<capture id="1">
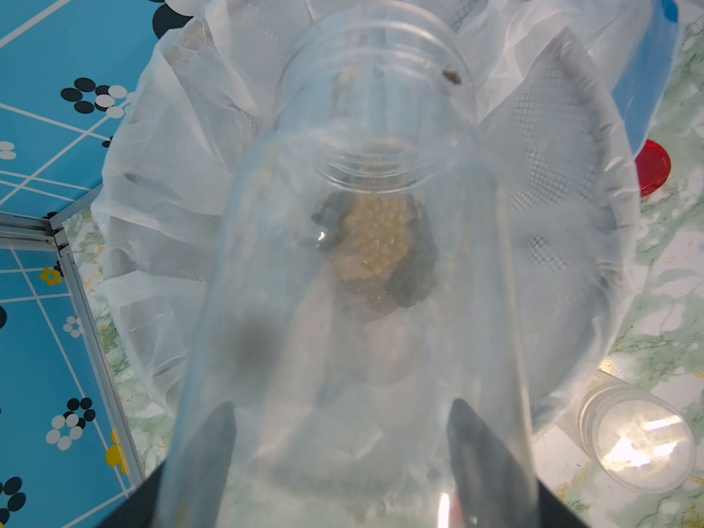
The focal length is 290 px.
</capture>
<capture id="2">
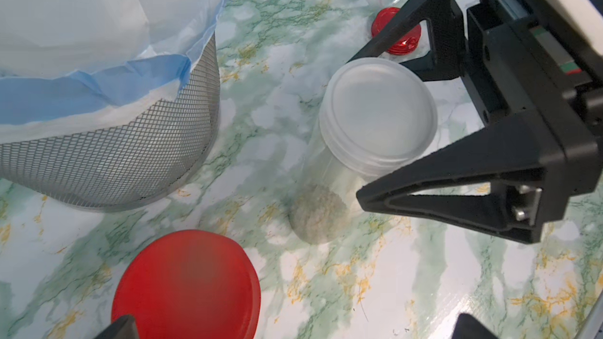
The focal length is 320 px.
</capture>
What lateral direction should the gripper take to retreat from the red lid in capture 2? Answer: Right.
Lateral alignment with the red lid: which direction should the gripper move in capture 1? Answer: Right.
